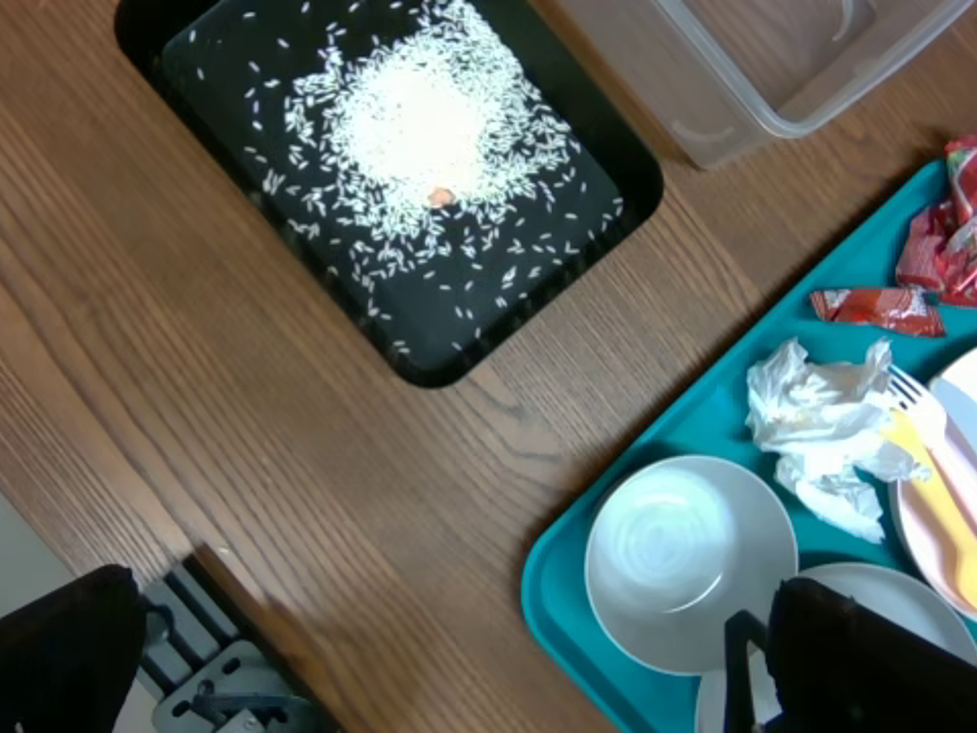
Query: How big is the sideways gap from the hand to the small red wrapper near <892, 308>, and which way? Use a full sentence.
Result: Seen from the wrist camera, the small red wrapper near <892, 308> is offset from the fingertips by 26.0 cm to the right.
Query: How far past the fingertips, in the pointing direction, is the small red wrapper near <892, 308>? Use a full sentence.
Result: Measured along the approach axis, the fingertips are short of the small red wrapper near <892, 308> by 29.8 cm.
